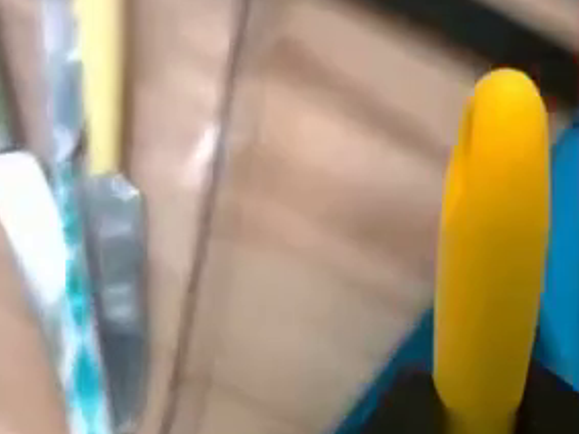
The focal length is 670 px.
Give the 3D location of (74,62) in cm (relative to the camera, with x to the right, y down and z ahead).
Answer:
(-8.8, -6.4, 30.4)

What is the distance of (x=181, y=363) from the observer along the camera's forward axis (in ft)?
0.950

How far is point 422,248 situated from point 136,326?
0.125 metres

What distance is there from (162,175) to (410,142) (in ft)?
0.352

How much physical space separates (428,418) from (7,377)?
258 mm

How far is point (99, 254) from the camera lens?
0.950 ft

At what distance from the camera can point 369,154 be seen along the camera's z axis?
293 mm

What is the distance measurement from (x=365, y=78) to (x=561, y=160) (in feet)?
0.313

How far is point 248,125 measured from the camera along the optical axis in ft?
0.980

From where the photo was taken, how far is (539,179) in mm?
74

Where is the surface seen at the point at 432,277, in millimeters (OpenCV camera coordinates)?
(63, 26, 285)

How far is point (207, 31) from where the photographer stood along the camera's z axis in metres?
0.304

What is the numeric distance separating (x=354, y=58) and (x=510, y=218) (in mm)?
235

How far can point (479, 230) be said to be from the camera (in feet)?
0.246

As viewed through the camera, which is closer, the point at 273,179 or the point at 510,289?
the point at 510,289

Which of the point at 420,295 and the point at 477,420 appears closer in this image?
the point at 477,420

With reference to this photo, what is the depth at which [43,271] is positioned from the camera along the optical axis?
292 millimetres

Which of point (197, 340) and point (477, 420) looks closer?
point (477, 420)

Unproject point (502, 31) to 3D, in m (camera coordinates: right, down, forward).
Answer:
(0.093, -0.081, 0.285)

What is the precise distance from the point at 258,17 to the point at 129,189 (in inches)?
3.65

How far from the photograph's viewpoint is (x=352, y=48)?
0.980 ft
